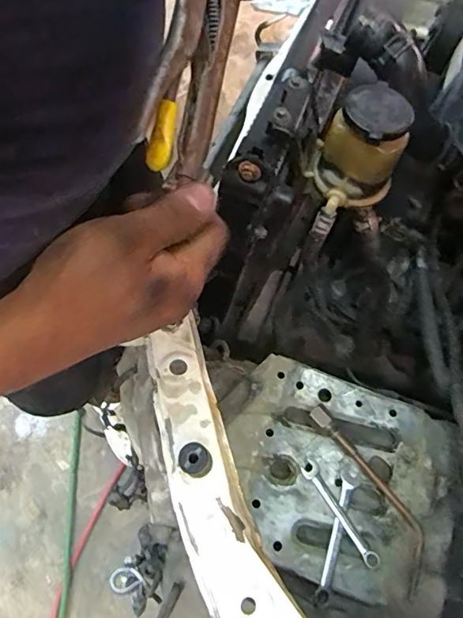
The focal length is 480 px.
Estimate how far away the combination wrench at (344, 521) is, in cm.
53.7
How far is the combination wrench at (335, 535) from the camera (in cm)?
53.0
